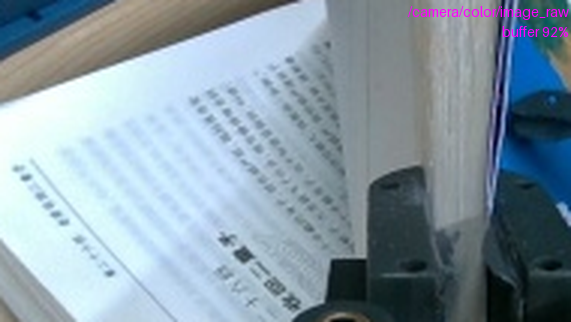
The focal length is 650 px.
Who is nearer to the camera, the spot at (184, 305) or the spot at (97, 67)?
The spot at (184, 305)
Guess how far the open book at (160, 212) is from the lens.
About 195 mm
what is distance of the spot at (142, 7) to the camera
About 246 mm
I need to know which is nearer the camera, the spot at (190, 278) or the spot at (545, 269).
The spot at (545, 269)
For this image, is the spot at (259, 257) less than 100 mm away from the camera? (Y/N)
N
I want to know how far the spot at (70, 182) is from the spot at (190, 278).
About 41 mm
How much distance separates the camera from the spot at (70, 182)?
About 191 mm
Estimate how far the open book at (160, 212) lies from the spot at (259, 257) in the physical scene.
About 31 mm
